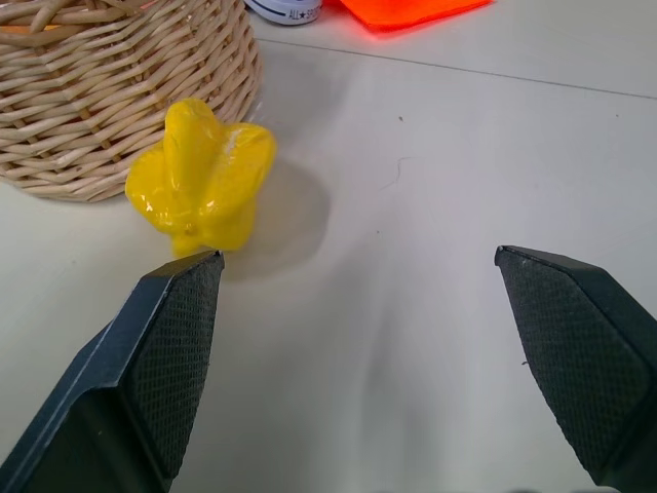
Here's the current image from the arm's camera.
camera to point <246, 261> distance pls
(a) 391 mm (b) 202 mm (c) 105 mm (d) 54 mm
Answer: (b) 202 mm
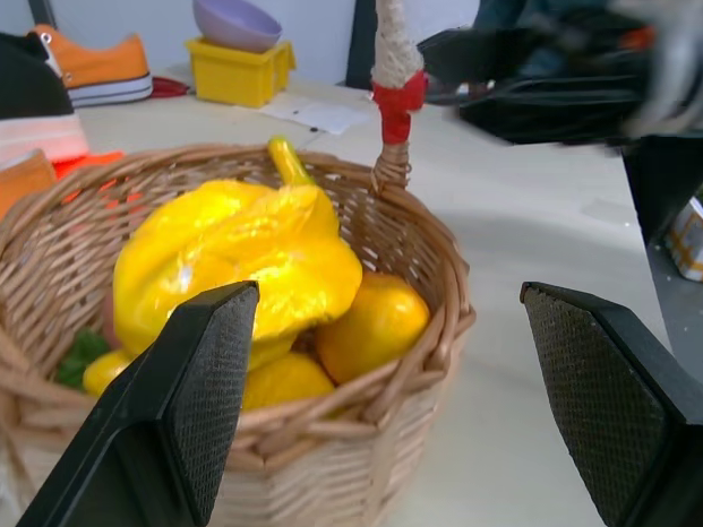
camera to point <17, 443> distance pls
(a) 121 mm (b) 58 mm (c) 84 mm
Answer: (a) 121 mm
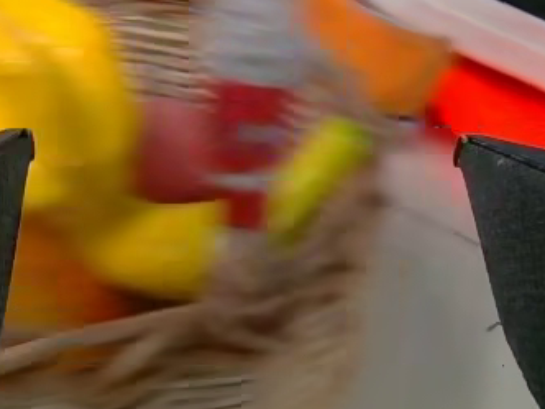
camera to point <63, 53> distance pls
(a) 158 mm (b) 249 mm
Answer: (a) 158 mm
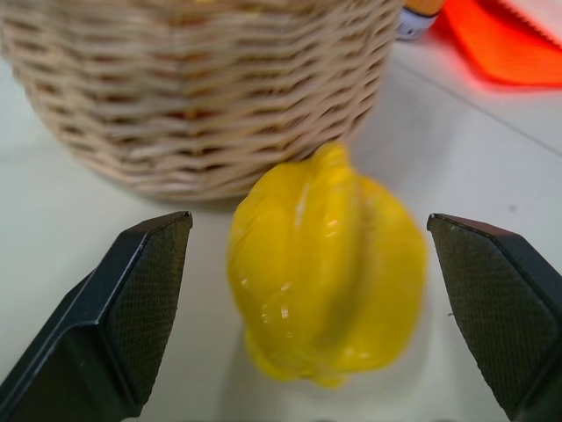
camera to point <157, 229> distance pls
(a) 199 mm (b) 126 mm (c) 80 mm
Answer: (c) 80 mm
